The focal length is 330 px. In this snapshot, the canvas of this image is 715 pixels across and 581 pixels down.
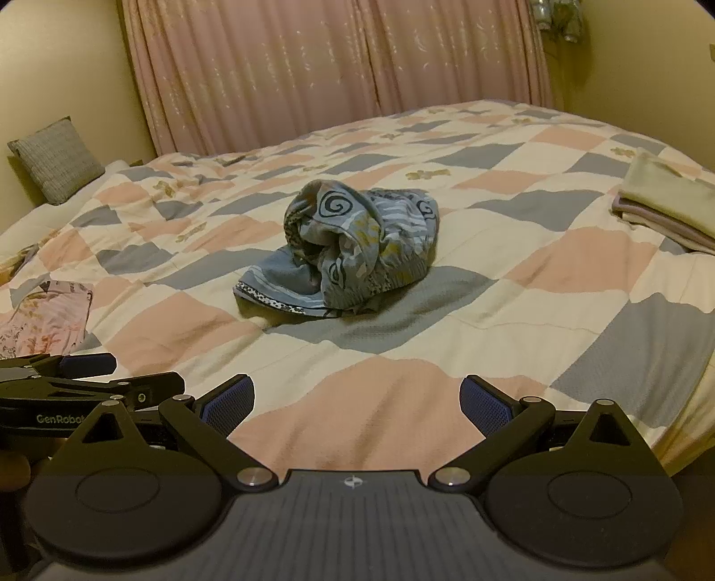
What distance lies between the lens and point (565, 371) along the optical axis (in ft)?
0.616

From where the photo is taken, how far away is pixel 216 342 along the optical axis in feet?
1.019

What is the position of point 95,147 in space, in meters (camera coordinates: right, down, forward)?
(-1.426, -0.832, 1.256)

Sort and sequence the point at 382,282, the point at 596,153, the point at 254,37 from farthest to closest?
the point at 254,37
the point at 596,153
the point at 382,282

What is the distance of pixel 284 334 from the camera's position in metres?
0.308

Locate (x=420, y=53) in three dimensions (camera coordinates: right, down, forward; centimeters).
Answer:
(40.9, -152.4, 160.9)

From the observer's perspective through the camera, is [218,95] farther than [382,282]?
Yes

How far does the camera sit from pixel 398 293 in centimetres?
30.7

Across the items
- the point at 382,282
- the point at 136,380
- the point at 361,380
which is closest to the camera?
the point at 136,380

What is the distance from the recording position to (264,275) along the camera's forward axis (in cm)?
33.1

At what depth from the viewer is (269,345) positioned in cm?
30.0

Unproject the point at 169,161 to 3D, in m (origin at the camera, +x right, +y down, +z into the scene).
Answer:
(-0.807, -0.600, 1.188)

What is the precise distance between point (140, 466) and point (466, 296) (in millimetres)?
274

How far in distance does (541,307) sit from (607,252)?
0.136m

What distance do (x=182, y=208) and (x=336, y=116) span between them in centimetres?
141.6

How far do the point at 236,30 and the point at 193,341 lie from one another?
2.115 metres

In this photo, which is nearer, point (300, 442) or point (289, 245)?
point (300, 442)

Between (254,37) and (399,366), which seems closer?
(399,366)

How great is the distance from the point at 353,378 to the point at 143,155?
2.278 meters

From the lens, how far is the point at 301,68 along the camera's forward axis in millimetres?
1645

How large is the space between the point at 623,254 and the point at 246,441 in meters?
0.406

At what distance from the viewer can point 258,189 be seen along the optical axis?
749 mm

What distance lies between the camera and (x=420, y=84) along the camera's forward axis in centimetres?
173.2
